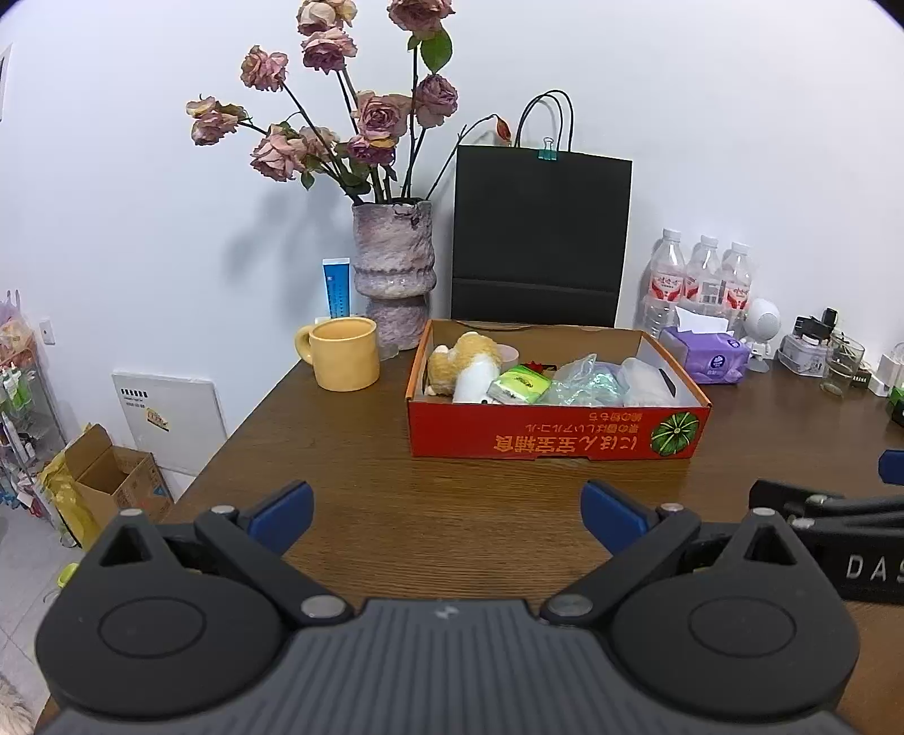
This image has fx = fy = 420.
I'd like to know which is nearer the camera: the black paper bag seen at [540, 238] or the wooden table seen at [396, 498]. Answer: The wooden table.
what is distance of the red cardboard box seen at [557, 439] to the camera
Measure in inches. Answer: About 16.5 in.
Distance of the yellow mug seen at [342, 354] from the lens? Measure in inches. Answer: About 21.3 in.
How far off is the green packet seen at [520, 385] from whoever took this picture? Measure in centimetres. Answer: About 44.8 cm.
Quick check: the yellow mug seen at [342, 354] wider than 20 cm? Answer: No.
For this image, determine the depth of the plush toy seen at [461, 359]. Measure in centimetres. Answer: About 48.5 cm.
